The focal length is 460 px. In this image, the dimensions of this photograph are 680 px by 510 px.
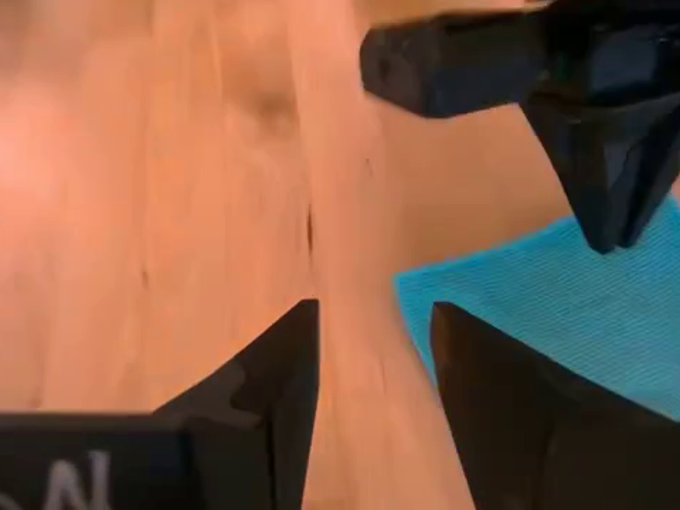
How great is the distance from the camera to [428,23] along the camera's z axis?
0.414 ft

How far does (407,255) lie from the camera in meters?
0.239

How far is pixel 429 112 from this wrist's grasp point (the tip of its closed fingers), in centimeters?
6.4

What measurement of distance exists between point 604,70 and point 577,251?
0.369ft

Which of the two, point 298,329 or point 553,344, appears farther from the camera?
point 553,344

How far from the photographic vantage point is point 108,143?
28.4 cm

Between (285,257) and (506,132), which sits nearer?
(285,257)

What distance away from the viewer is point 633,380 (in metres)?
0.205

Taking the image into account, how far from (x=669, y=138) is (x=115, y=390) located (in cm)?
25.4

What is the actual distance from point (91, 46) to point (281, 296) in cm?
25.0

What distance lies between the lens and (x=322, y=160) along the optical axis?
270 mm

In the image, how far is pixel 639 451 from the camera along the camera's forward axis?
1.82 inches

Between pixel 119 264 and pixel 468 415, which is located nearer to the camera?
pixel 468 415

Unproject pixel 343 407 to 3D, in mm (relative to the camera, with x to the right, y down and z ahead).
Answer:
(1, 69, 206)

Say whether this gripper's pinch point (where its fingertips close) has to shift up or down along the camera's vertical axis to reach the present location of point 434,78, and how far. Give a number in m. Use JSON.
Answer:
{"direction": "up", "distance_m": 0.066}

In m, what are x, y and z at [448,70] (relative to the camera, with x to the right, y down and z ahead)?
(0.029, -0.049, 0.122)

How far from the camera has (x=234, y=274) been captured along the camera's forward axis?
0.239 metres

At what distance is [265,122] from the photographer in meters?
0.286

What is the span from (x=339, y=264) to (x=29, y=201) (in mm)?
191

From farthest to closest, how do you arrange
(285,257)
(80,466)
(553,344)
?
1. (285,257)
2. (553,344)
3. (80,466)

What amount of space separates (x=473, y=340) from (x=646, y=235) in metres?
0.200

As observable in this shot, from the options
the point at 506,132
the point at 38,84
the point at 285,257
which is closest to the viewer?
the point at 285,257

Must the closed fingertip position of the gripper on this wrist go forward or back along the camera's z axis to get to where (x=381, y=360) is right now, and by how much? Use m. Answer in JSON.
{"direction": "forward", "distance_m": 0.106}

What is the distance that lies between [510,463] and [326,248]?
18.1cm

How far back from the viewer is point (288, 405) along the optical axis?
75 millimetres

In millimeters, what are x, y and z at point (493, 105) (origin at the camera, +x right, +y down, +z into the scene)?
(45, -43, 133)

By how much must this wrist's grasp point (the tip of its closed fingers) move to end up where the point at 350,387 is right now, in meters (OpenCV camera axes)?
(-0.004, 0.042, 0.101)
